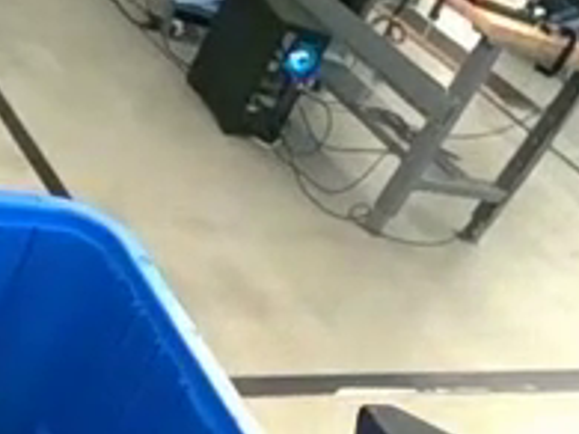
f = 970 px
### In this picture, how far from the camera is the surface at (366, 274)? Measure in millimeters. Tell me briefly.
The range from the camera to the surface at (366, 274) is 3409 millimeters.

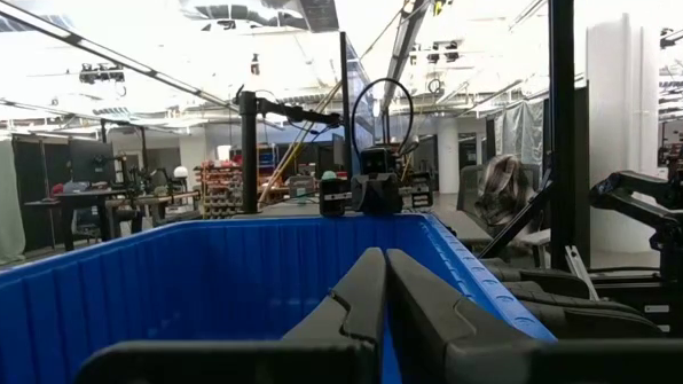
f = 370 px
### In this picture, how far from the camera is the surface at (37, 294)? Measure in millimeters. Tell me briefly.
The range from the camera to the surface at (37, 294) is 361 millimeters.

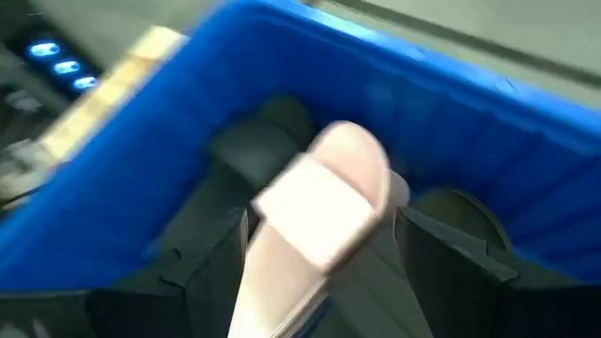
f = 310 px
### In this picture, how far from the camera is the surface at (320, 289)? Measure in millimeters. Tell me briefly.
The range from the camera to the surface at (320, 289) is 280 millimeters.

